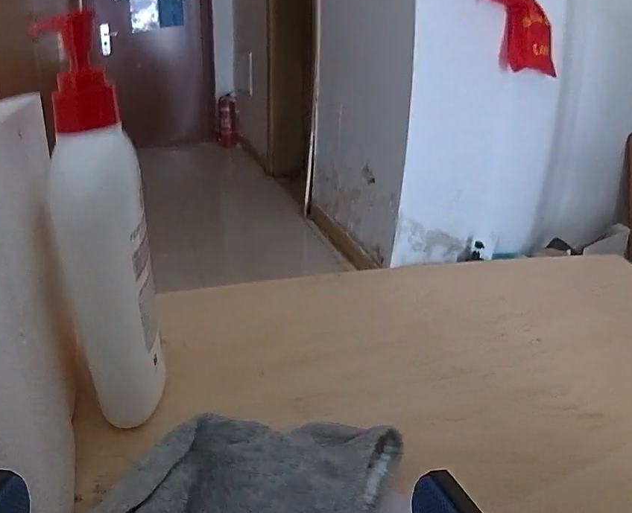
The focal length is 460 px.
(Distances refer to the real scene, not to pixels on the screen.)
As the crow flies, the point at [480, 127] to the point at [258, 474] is 1.61 metres.
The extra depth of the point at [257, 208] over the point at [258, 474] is 2.29 metres.
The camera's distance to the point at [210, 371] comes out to 0.25 metres.
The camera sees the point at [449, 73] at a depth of 1.41 metres.
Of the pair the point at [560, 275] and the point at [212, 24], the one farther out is the point at [212, 24].
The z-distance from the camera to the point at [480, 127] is 1.54 metres.
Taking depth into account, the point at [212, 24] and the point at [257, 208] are 1.92 metres apart.
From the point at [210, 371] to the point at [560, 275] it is 0.36 metres.
